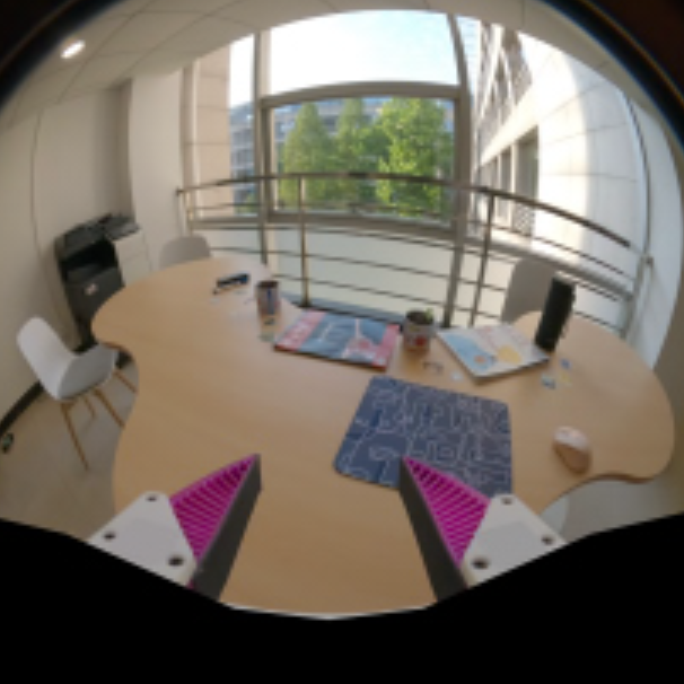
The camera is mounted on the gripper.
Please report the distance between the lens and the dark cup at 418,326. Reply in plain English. 66 centimetres or so.
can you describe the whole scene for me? a curvy light wood table sits in a bright office by a big window with a metal railing, and it holds a dark blue patterned mat, a pale mouse, a couple of books or magazines, a small potted plant, a cup and a tall black object. white chairs stand around it and there's a black printer-like machine off to the left. two gripper fingers with pink ribbed insides reach in from the bottom.
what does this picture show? a robot gripper's view of a wooden table with a few desk items on it, in an office with a large window.
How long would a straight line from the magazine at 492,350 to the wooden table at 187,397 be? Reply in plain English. It's about 74 centimetres.
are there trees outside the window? yes, green ones
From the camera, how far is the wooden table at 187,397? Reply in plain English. The wooden table at 187,397 sits about 56 centimetres away.
